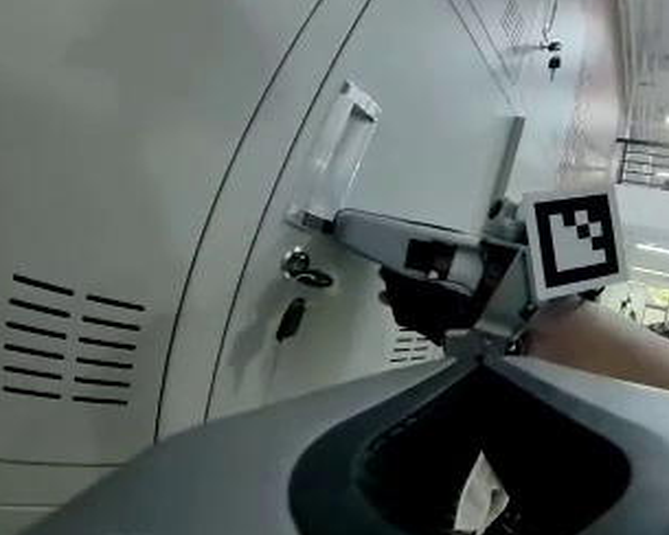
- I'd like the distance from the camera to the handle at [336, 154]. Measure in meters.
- about 0.230 meters
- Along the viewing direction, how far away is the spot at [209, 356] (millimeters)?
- about 209 millimeters
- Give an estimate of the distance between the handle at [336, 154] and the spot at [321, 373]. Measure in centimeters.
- about 16.9 centimeters
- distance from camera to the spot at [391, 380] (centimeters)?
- about 9.9 centimeters
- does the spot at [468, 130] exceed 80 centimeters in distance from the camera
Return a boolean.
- false
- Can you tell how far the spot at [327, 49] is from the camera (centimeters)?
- about 19.6 centimeters
